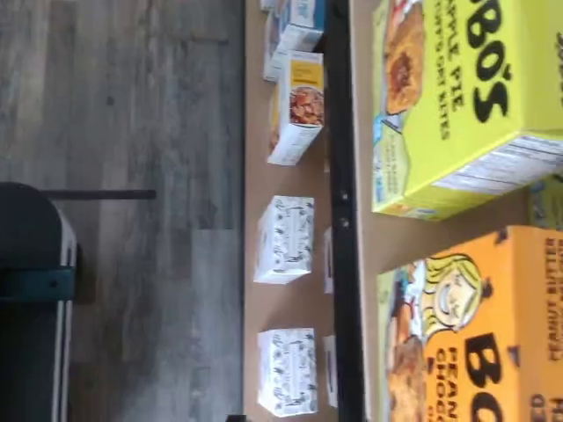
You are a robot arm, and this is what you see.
Question: The floor near (124, 98): more than 0.5 m from the lens or not? Reply YES or NO.
Answer: YES

Question: Report the point-to-point distance between the floor near (124, 98) and the spot at (79, 406).
Answer: 0.602 m

Question: I want the one farther from the camera, the spot at (79, 406) or the spot at (498, 330).
Answer: The spot at (79, 406)

Question: Estimate the distance between the camera and the spot at (423, 141).
Answer: 0.295 m

